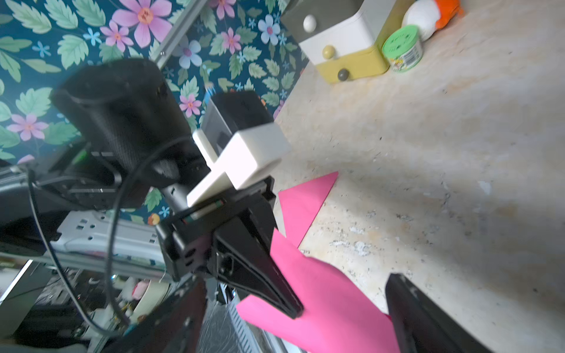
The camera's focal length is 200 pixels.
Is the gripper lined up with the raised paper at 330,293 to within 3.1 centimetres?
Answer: No.
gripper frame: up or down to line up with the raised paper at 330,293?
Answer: Down.
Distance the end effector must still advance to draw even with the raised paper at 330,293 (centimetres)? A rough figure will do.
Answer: 2 centimetres.
